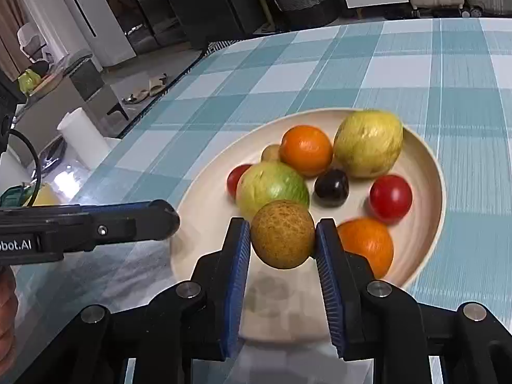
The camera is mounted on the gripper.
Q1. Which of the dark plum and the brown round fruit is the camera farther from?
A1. the dark plum

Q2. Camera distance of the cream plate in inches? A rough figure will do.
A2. 8 inches

